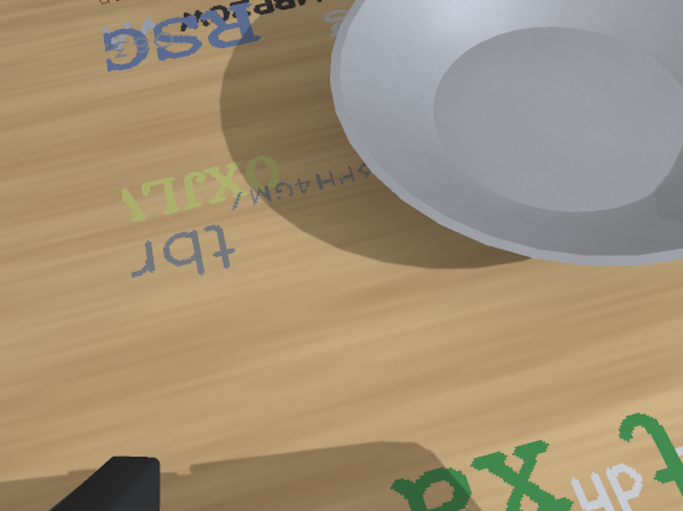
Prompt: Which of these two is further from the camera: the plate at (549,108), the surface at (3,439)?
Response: the plate at (549,108)

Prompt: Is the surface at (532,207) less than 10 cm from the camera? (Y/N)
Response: N

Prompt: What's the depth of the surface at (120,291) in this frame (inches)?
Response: 9 in

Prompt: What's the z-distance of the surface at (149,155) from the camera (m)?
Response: 0.25 m

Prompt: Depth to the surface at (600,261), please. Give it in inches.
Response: 7 in

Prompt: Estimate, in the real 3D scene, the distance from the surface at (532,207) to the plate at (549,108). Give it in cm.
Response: 4 cm

